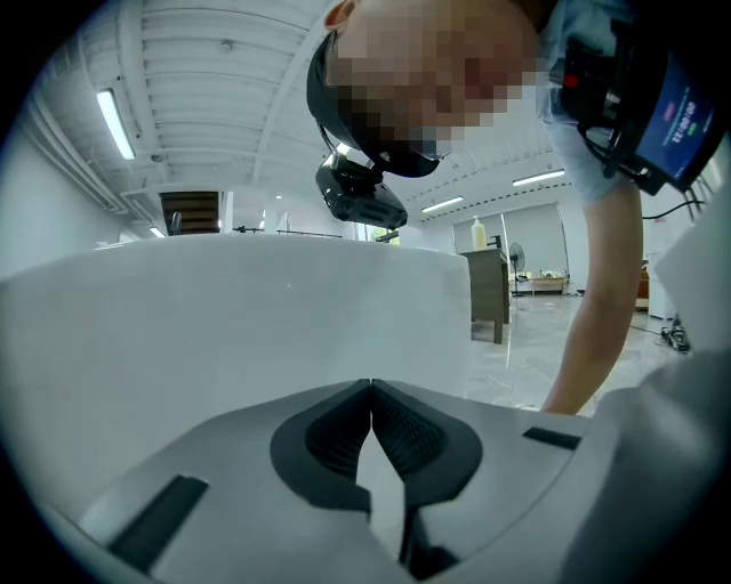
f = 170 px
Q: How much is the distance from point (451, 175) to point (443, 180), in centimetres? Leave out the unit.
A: 26
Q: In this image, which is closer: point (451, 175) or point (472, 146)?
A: point (472, 146)
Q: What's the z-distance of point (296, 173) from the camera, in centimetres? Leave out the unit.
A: 287
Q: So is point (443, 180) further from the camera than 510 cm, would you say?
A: Nope
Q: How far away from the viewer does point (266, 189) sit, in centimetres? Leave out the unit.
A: 284
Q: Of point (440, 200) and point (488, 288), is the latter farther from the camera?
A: Nope
